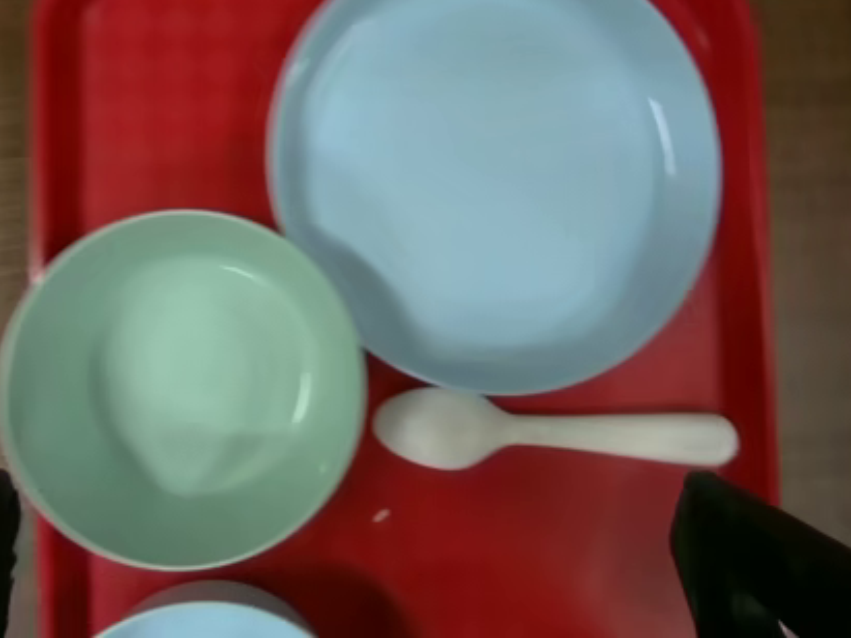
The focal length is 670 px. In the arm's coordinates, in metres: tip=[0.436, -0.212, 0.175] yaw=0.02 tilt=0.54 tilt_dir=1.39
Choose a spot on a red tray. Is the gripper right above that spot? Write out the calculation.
Red tray: at (510, 547)
Going straight down, the gripper lands at: (297, 381)
Error right in the picture ≈ 0.091 m
Error up in the picture ≈ -0.071 m
Picture right, in the arm's axes = (cos(yaw), sin(yaw)) = (cos(0.02), sin(0.02)) = (1.000, 0.020)
Picture up, in the arm's axes = (-sin(yaw), cos(yaw)) = (-0.020, 1.000)
Move = error right × picture right + error up × picture up = 0.091 × (1.000, 0.020) + (-0.071) × (-0.020, 1.000) = (0.092, -0.069) m
Target = tip + move = (0.436, -0.212) + (0.092, -0.069) = (0.528, -0.281) m
Distance to move = √(0.092² + (-0.069)²) = 0.115 m
Lined up (within 0.02 m)? 0.115 ≥ 0.02, so no
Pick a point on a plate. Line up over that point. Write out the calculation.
Plate: at (497, 143)
Going straight down, the gripper lands at: (297, 381)
Error right in the picture ≈ 0.084 m
Error up in the picture ≈ 0.100 m
Picture right, in the arm's axes = (cos(yaw), sin(yaw)) = (cos(0.02), sin(0.02)) = (1.000, 0.020)
Picture up, in the arm's axes = (-sin(yaw), cos(yaw)) = (-0.020, 1.000)
Move = error right × picture right + error up × picture up = 0.084 × (1.000, 0.020) + 0.100 × (-0.020, 1.000) = (0.082, 0.102) m
Target = tip + move = (0.436, -0.212) + (0.082, 0.102) = (0.518, -0.110) m
Distance to move = √(0.082² + 0.102²) = 0.131 m
Lined up before moving (within 0.02 m)? 0.131 ≥ 0.02, so no
